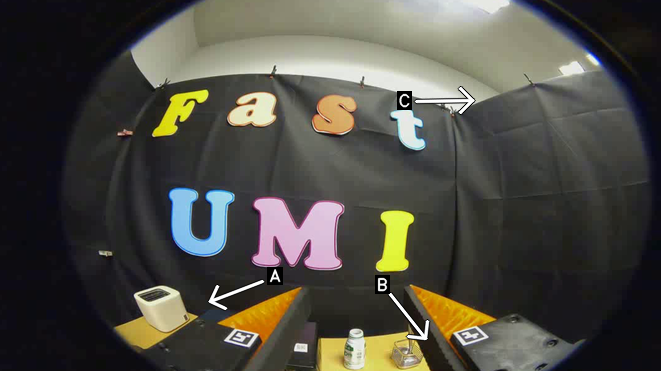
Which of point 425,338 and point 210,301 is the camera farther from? point 210,301
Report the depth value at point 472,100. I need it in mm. 1313
